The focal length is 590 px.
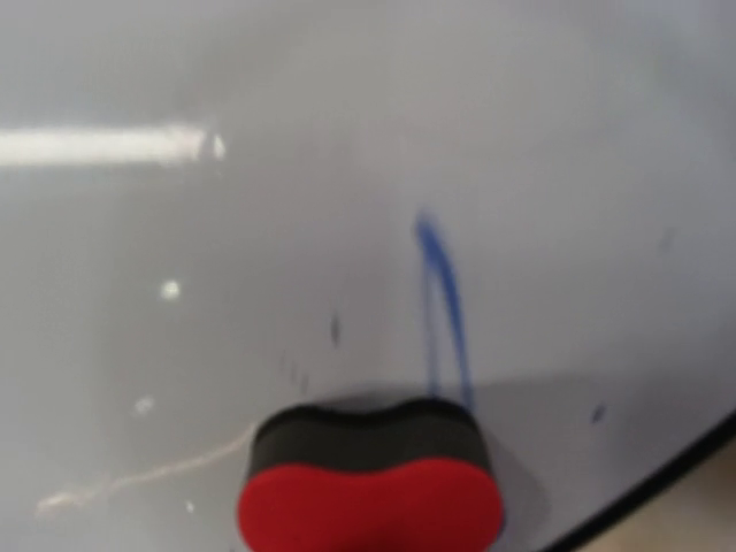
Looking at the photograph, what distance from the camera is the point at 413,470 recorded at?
8.1 cm

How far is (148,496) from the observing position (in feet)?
0.353

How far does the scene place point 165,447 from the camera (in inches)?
4.11

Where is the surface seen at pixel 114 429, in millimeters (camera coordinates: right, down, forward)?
(-47, 29, 103)

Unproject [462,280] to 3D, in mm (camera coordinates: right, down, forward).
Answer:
(17, 1, 99)

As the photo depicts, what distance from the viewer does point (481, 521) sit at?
0.083 meters

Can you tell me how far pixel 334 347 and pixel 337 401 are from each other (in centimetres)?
1.1

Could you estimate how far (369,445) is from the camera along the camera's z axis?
88mm

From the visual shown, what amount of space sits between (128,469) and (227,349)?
34 mm

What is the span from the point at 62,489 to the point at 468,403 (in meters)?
0.084

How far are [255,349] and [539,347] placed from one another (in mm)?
50

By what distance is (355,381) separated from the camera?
0.103 metres

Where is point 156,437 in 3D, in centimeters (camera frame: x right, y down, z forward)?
(-3.8, 3.0, 10.4)

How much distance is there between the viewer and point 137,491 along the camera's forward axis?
107mm

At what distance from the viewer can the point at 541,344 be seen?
10.3cm

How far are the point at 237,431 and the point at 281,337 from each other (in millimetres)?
20

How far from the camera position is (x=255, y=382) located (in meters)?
0.101

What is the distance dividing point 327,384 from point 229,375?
17 millimetres
